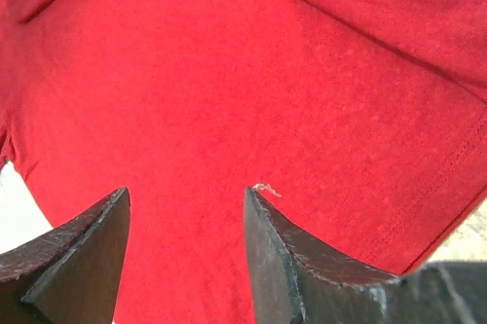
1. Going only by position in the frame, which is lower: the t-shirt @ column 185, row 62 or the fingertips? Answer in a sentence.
In the frame, the fingertips appear lower than the t-shirt @ column 185, row 62.
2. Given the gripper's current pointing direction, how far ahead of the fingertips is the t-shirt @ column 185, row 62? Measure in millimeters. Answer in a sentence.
Only counting the approach direction, the t-shirt @ column 185, row 62 is forward of the fingertip plane by 199 mm.
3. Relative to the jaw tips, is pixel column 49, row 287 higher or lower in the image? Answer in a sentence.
In the image, pixel column 49, row 287 appears lower than the jaw tips.
